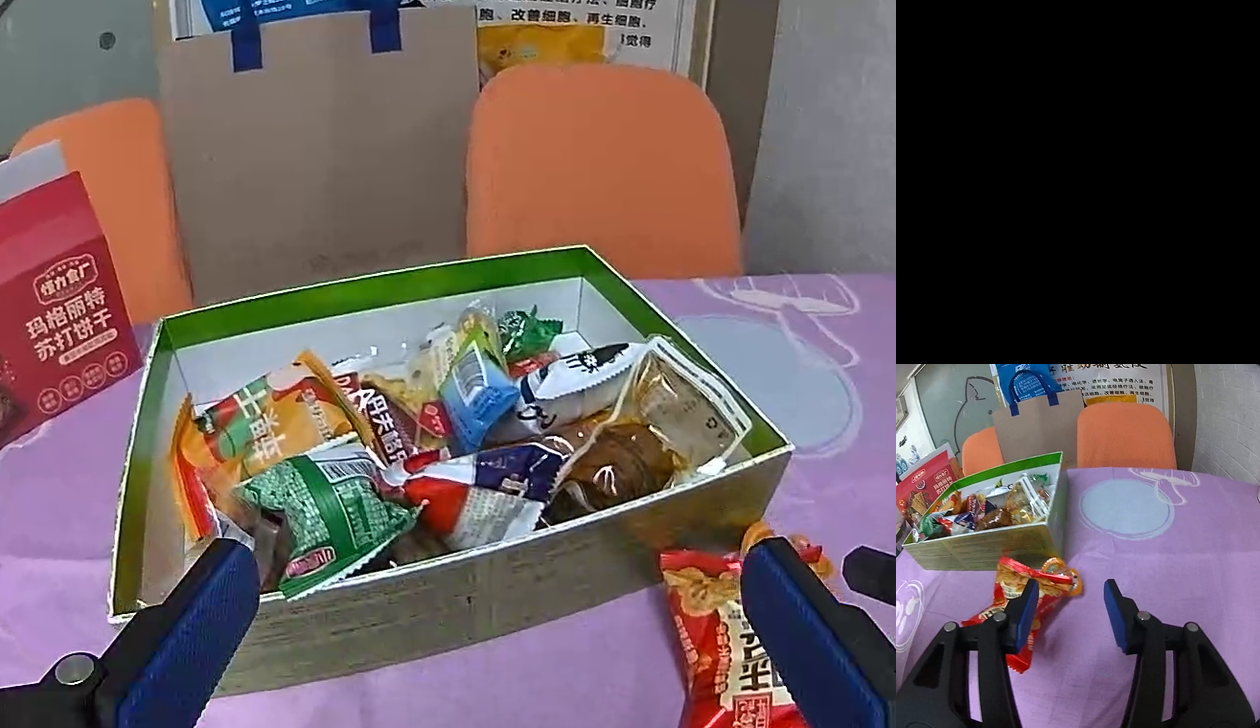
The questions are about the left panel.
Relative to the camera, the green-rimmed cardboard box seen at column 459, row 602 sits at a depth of 20 centimeters.
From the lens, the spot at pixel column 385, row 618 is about 20 centimeters away.
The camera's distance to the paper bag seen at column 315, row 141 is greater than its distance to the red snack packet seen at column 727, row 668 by 53 centimeters.
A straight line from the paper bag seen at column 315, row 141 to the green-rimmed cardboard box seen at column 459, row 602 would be 66 centimeters long.
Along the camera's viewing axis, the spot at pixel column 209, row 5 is 67 centimeters out.
